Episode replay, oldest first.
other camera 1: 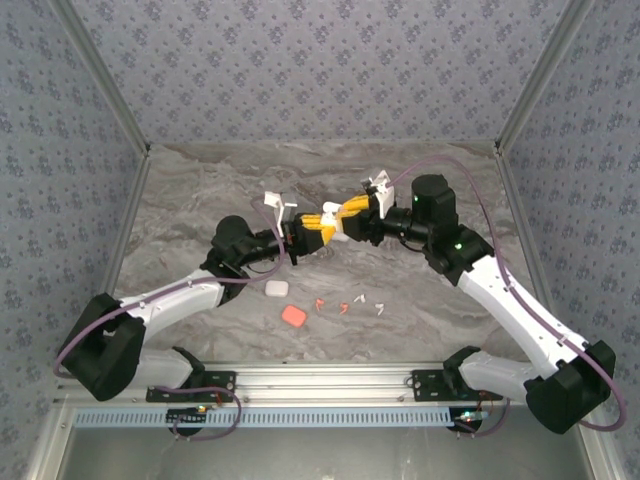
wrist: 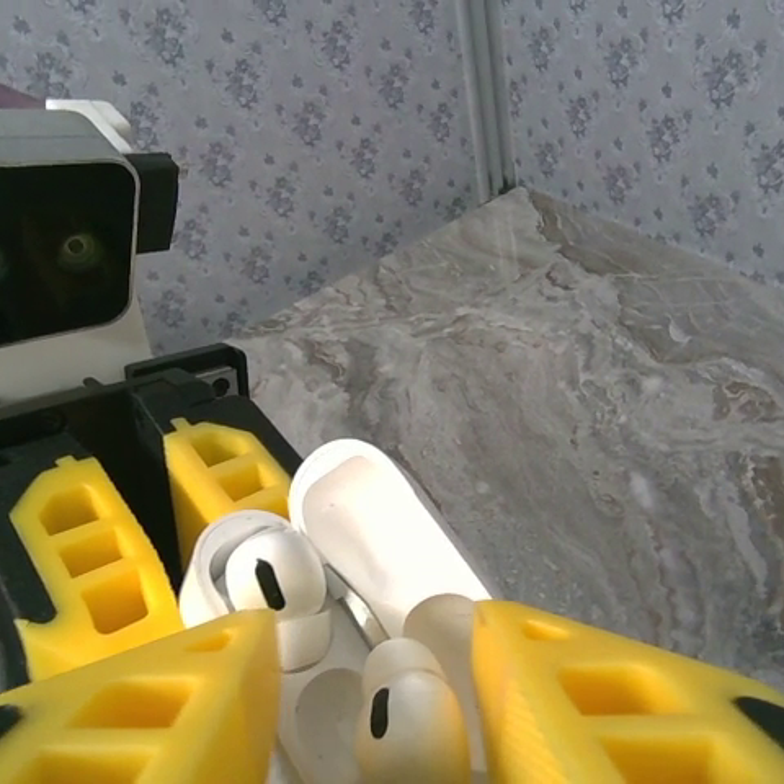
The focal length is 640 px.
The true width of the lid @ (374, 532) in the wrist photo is 0.7 inches.
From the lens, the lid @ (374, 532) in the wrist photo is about 4.2 inches away.
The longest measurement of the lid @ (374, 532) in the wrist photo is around 1.2 inches.
